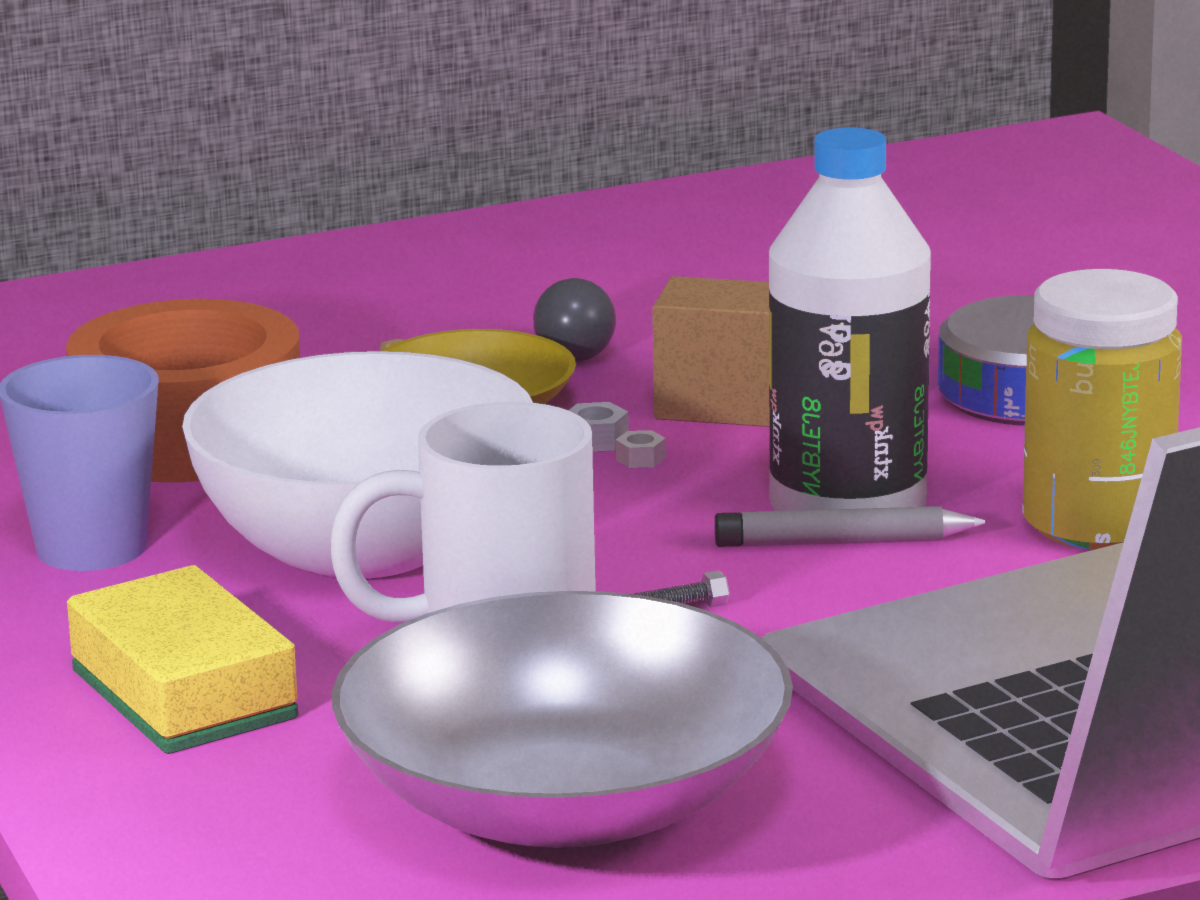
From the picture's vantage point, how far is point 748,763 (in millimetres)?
1329

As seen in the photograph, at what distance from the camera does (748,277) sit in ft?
6.206

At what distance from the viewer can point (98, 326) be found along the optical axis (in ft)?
5.612

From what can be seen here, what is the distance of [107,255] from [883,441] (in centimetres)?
58.1

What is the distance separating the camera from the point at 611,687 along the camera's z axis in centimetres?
143.2

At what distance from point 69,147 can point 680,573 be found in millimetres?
563

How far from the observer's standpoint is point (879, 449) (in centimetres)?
158.7

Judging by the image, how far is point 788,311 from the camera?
157.5 centimetres

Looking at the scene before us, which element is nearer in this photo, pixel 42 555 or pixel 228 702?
pixel 228 702

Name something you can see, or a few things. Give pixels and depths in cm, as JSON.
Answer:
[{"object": "bowl", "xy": [562, 713], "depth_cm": 142.8}, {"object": "bolt", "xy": [693, 592], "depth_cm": 152.8}]

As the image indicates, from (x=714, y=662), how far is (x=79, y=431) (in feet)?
0.990

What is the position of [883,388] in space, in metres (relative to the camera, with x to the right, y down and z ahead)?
(0.120, -0.026, 1.577)

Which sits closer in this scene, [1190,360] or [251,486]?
[251,486]

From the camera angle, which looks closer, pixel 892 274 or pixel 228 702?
pixel 228 702

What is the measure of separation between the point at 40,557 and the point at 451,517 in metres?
0.229

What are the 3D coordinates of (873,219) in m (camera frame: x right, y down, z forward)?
(0.114, -0.096, 1.562)

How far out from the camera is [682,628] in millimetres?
1428

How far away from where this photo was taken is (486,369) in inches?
63.65
